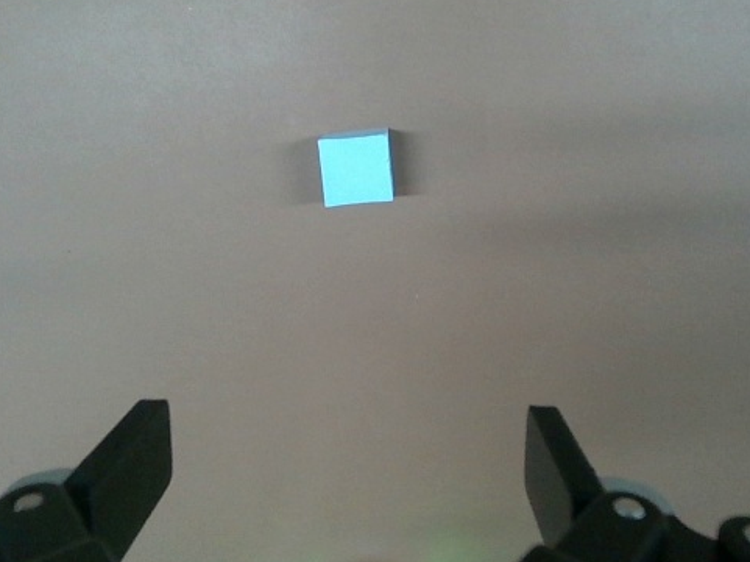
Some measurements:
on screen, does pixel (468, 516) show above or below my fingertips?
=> below
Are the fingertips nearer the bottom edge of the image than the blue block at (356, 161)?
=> yes
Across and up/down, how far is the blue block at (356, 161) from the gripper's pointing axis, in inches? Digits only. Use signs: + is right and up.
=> [-0.7, 2.9]
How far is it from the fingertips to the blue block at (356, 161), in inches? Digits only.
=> 14.6
